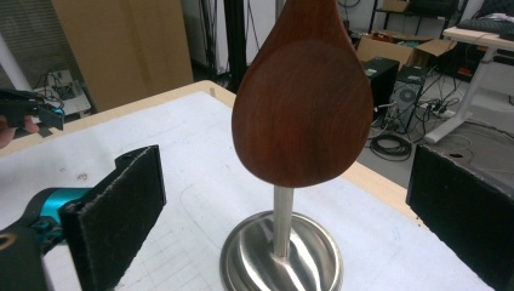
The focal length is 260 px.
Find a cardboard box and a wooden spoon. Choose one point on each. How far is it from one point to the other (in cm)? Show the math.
Cardboard box: at (125, 33), depth: about 172.2 cm
Wooden spoon: at (302, 114), depth: about 14.3 cm
Offset in the image plane: about 114.2 cm
Depth offset = 172.2 - 14.3 = 157.9 cm
Straight-line distance = sqrt(offset in the image plane^2 + depth offset^2) = sqrt(114.2^2 + 157.9^2) = 194.9 cm
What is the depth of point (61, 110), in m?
0.387
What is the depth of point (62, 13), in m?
1.516
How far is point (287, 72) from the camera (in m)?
0.125
